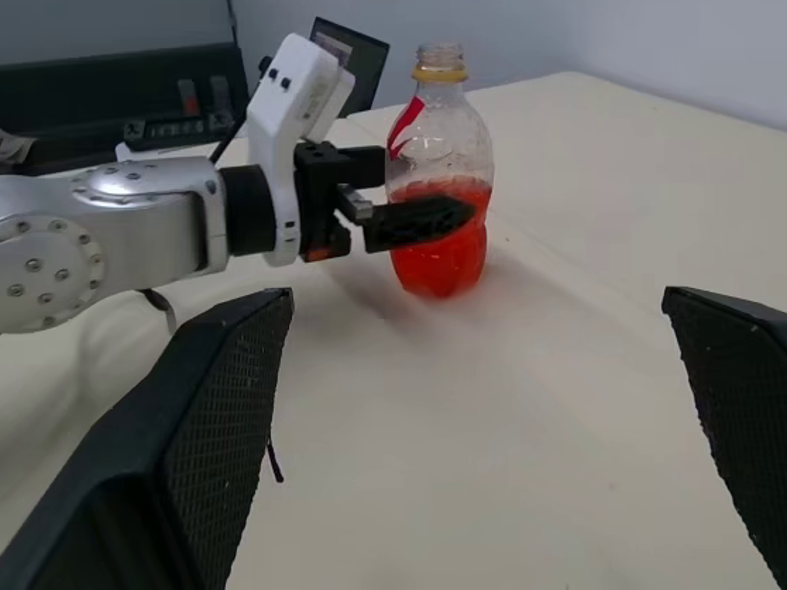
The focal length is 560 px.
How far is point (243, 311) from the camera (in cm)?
8.4
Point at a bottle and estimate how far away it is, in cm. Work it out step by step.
Position in the image: (439, 144)
Opposite edges: (387, 170), (492, 170)
Apparent size = 492 - 387 = 105 px
Real size ≈ 6.2 cm
Depth = focal length · real size / apparent size = 560 · 6.2 / 105 = 33.1 cm
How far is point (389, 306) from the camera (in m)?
0.376
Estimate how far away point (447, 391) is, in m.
0.310
